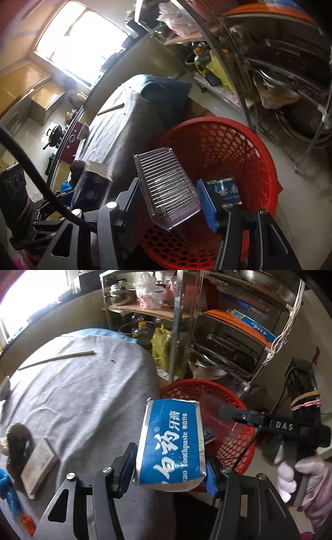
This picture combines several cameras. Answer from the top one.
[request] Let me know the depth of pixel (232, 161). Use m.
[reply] 0.21 m
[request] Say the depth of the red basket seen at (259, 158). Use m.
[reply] 0.13 m
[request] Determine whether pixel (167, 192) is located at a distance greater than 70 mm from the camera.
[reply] yes
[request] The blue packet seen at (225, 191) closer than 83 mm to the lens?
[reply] no
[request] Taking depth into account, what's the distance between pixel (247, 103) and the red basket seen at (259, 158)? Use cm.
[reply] 50 cm
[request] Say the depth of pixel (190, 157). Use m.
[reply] 0.26 m
